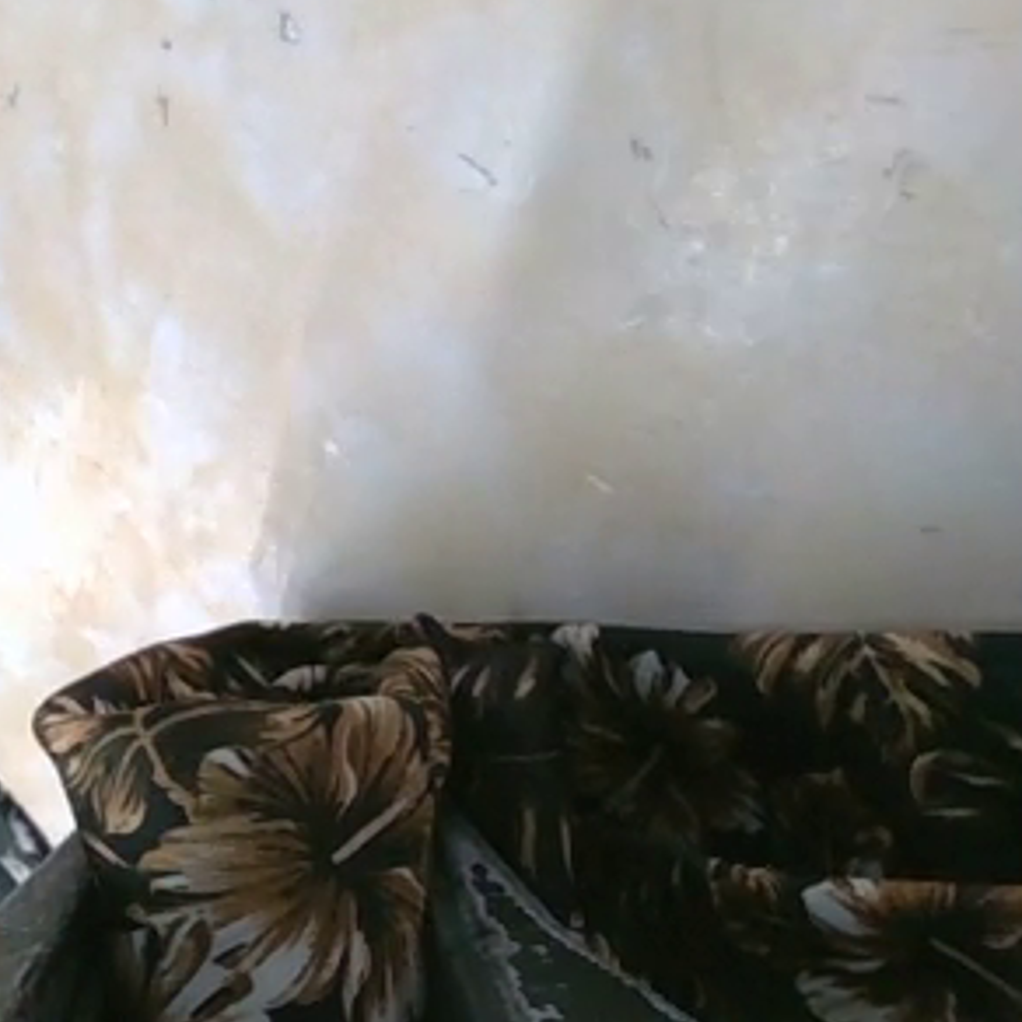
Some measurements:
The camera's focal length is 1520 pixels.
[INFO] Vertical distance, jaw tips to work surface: 20 mm.
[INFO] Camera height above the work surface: 104 mm.
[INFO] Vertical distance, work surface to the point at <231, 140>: 0 mm.
